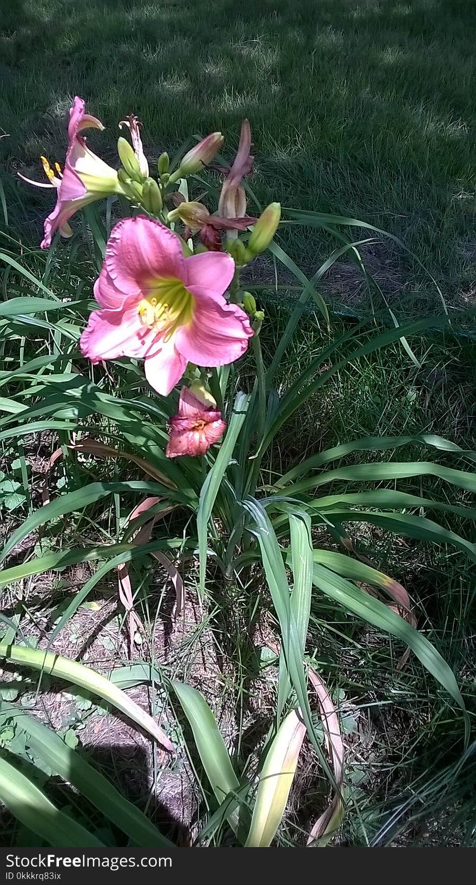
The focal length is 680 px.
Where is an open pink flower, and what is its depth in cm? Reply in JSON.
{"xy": [164, 305], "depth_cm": 49.4}
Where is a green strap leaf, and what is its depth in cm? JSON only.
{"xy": [216, 481], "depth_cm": 53.8}
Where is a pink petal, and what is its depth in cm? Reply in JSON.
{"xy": [143, 253], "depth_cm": 46.1}
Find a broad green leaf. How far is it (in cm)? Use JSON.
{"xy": [285, 615], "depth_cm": 49.9}
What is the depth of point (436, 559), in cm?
72.7
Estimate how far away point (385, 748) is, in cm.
63.4
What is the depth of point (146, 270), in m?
0.476
